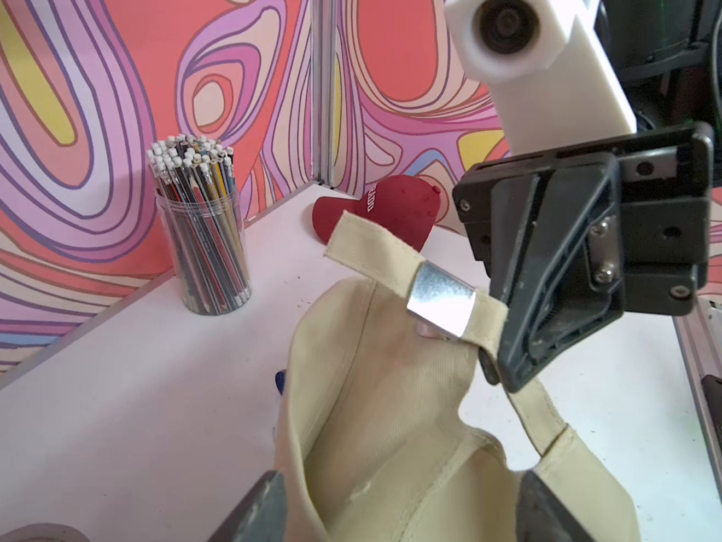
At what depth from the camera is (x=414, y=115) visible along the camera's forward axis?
704 mm

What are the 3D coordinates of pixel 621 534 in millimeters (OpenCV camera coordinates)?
(109, 103, 140)

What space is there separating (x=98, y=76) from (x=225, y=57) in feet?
0.597

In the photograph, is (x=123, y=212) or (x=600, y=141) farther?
(x=123, y=212)

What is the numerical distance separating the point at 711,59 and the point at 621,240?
0.377 feet

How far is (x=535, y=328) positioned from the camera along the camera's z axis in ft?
0.407

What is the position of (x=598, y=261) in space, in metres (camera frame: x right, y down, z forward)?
(0.099, -0.004, 0.144)

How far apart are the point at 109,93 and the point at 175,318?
0.251 metres

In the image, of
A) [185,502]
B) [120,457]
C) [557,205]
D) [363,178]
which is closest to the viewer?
[557,205]

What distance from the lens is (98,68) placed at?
1.413ft

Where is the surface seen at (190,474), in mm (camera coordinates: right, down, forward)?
(-153, 173, 344)

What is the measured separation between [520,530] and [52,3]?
532 mm

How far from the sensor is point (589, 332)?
14.1cm

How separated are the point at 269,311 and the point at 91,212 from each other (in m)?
0.228

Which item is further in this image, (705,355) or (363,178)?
(363,178)

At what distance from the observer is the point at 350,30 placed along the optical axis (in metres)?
0.692

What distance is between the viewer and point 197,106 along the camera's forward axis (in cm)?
54.8

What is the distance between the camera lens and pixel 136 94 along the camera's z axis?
0.473 m

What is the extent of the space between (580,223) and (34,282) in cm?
53.5

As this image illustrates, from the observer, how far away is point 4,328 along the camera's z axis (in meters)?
0.425

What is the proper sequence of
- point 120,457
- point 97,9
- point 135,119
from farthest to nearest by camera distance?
point 135,119 > point 97,9 > point 120,457

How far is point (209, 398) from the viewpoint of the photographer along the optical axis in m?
0.404
